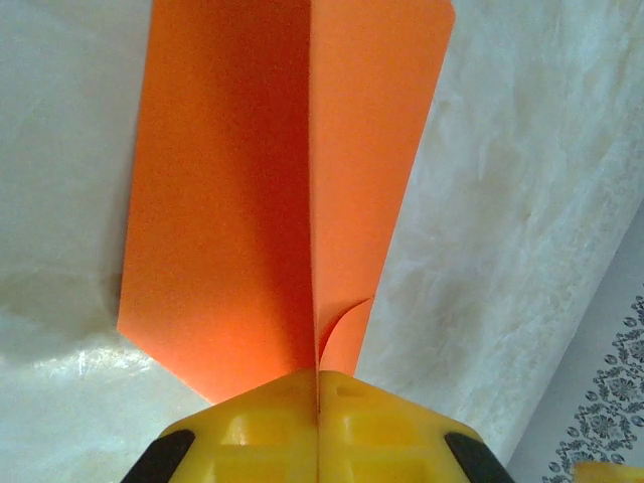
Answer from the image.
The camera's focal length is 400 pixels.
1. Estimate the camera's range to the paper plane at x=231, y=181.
96 mm
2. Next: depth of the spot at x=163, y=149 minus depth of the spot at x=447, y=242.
-103 mm
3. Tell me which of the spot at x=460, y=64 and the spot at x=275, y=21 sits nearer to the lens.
the spot at x=275, y=21
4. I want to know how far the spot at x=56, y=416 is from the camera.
89 mm
